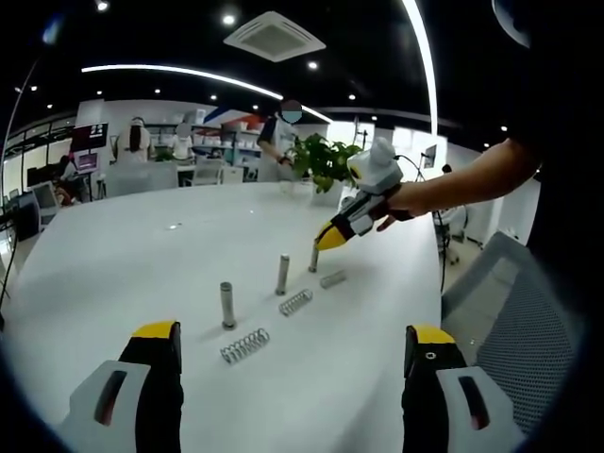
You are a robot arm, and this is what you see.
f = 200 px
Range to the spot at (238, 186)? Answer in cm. The spot at (238, 186) appears at a camera distance of 114.9 cm.
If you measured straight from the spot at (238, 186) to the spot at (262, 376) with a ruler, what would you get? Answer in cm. The vector from the spot at (238, 186) to the spot at (262, 376) has a length of 114.0 cm.
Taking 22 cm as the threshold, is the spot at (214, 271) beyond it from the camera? yes
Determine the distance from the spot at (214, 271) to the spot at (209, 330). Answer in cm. The direct distance between the spot at (214, 271) and the spot at (209, 330) works out to 12.4 cm.
